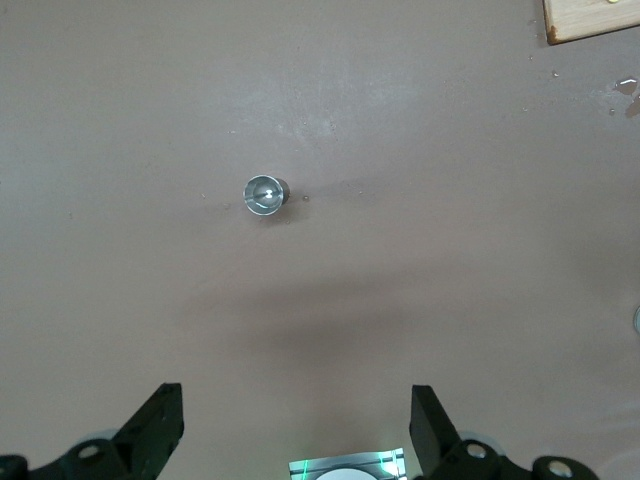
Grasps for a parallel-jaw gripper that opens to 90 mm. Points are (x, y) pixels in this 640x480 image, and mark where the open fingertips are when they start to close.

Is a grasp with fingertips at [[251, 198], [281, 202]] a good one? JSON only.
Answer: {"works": false, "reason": "too_narrow"}

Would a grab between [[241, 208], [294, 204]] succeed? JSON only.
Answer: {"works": true}

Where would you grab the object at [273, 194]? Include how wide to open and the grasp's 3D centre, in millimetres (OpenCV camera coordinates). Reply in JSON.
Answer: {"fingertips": [[258, 169], [276, 217]], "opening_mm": 75, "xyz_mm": [-81, -73, 563]}

